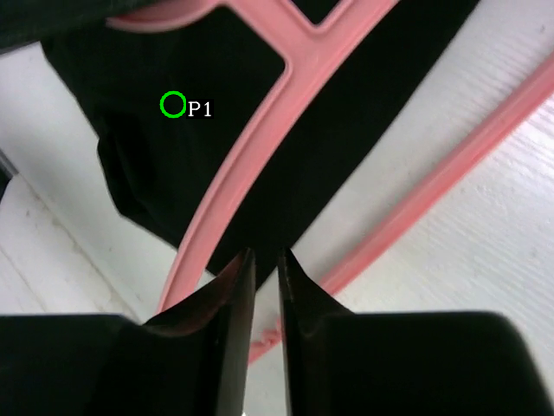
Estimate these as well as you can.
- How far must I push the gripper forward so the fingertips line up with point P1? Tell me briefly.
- Looking down the gripper's axis, the fingertips are behind point P1 by 149 millimetres.
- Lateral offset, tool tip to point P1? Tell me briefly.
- To line the gripper up with point P1, it needs to move 75 millimetres left.
